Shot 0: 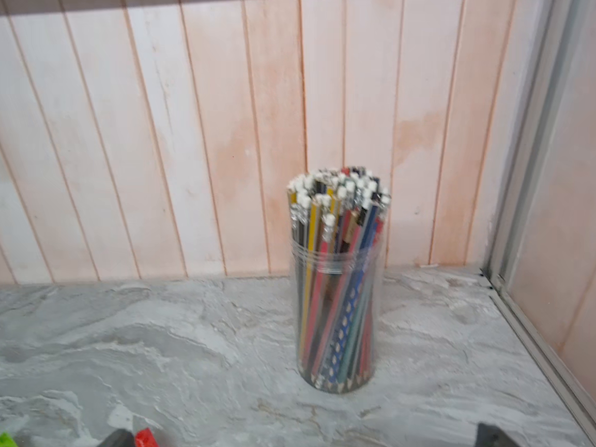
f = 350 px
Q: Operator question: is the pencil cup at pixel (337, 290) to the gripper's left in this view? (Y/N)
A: N
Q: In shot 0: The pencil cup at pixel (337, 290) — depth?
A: ~0.288 m
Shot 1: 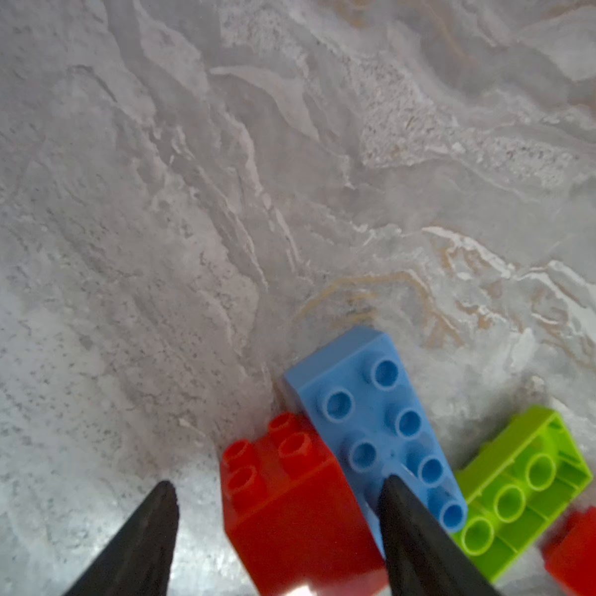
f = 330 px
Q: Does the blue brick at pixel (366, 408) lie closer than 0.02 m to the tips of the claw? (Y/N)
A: N
